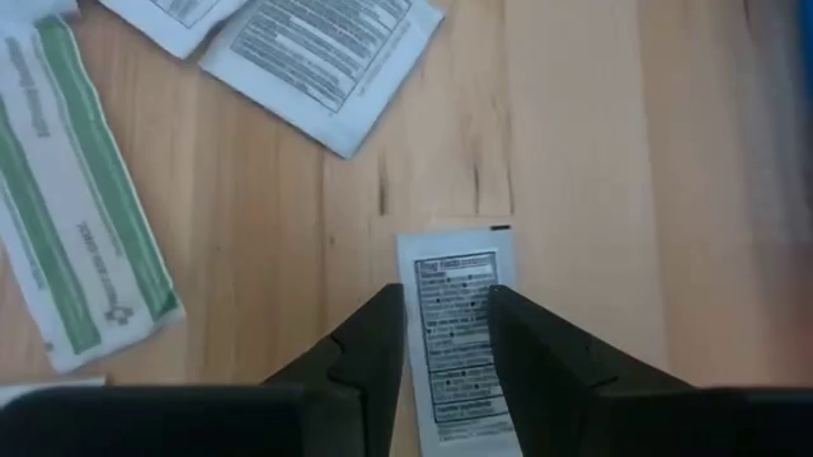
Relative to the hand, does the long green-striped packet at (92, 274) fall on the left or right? left
